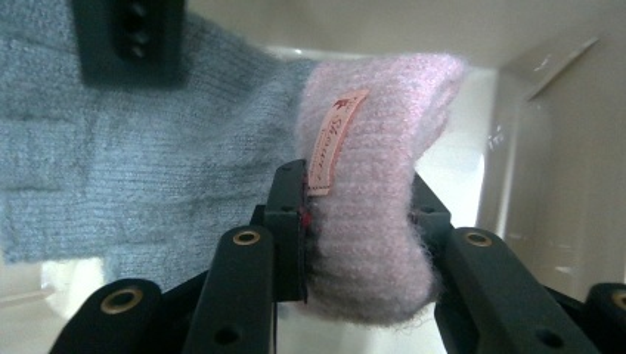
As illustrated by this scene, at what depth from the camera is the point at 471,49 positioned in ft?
0.486

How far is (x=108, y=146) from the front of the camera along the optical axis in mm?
106

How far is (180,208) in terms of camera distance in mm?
110

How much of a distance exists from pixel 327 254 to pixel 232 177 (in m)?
0.054

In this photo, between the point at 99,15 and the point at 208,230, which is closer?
the point at 99,15

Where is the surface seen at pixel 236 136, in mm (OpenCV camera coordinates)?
(-29, -15, 121)

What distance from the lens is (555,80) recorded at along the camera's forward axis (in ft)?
0.442

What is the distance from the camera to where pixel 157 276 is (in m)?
0.107

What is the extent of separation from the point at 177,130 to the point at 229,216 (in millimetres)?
36

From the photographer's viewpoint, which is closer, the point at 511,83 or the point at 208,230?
the point at 208,230

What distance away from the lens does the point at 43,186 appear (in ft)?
0.330

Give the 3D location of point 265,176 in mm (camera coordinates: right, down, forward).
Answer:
(-19, 0, 127)

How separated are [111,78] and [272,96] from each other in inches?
2.44

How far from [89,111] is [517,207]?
0.557 feet

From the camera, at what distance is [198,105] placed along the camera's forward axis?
0.394 ft

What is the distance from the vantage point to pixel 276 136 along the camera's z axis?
0.126 metres

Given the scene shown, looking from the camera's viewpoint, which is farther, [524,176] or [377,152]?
[524,176]

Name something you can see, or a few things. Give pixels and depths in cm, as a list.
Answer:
- small sewn label (335, 139): 9.3 cm
- grey knitted glove (133, 161): 10.8 cm
